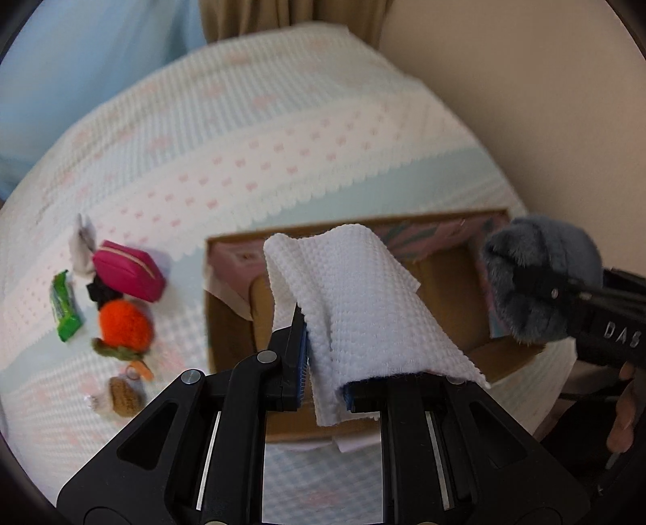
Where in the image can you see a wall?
(525, 101)

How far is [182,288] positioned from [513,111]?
696 mm

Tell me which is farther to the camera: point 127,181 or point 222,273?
point 127,181

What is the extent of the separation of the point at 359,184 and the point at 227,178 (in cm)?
19.1

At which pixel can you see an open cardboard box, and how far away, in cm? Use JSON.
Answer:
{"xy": [230, 339], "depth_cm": 21.2}

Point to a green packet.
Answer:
(65,311)

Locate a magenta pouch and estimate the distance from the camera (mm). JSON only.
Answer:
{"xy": [129, 275], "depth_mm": 229}

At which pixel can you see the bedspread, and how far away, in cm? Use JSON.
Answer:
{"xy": [283, 133], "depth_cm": 35.8}

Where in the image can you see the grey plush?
(538,244)

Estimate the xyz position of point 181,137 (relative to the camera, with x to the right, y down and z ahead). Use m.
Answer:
(-0.249, -0.202, 0.354)

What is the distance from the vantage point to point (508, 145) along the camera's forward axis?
419 mm

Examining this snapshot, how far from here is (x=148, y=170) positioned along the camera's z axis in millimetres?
337

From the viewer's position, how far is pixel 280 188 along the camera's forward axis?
0.331 meters

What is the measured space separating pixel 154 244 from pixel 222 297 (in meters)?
0.189

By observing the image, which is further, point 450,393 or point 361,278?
point 361,278

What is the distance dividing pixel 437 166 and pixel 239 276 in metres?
0.333

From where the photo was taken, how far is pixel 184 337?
27.2 centimetres

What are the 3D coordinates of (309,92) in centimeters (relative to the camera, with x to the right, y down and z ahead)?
(-2.5, -29.2, 38.8)

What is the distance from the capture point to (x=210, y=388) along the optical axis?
68 millimetres

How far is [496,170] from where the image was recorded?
1.210 ft

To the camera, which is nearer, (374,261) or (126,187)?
(374,261)

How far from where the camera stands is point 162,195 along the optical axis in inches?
12.80

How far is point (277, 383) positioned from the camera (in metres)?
0.069
